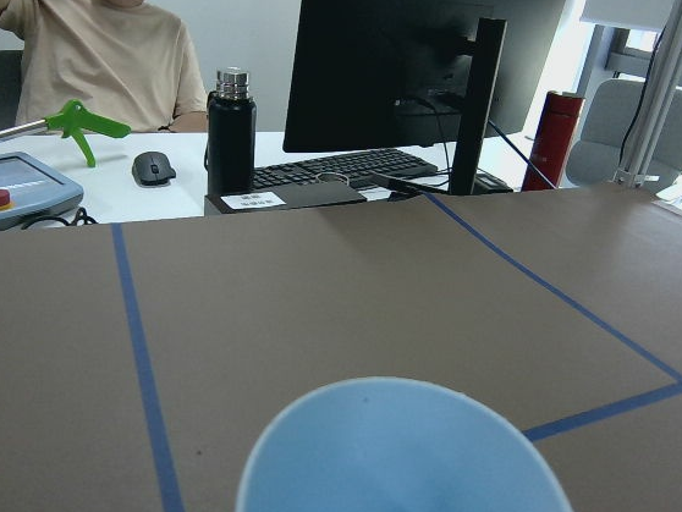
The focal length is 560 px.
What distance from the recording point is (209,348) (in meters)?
0.431

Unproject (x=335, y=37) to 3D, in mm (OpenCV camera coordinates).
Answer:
(-7, -282, 720)

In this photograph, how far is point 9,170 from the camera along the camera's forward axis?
2.900 feet

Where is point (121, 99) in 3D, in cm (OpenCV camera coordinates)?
(-54.4, -38.8, 138.5)

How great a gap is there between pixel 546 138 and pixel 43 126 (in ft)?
2.812

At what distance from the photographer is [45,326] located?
431 millimetres

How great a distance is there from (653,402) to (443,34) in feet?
1.926

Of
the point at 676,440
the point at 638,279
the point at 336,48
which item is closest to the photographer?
the point at 676,440

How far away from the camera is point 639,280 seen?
2.040 feet

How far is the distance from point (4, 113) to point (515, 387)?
152.5cm

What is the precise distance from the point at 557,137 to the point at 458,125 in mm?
175

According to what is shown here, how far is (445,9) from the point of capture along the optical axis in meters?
0.795

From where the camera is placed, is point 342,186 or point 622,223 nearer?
point 622,223

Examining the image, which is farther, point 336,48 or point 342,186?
point 342,186

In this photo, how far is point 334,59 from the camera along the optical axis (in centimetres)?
73.6

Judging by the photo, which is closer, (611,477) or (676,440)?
(611,477)

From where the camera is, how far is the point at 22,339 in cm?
41.5

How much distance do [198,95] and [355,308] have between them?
122.5 cm

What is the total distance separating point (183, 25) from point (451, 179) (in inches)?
39.31

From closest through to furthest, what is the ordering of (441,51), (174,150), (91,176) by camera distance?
(441,51) < (91,176) < (174,150)

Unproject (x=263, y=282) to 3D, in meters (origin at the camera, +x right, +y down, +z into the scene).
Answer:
(-0.073, 0.025, 0.527)

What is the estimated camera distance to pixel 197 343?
0.434m

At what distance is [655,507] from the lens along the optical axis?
1.124ft
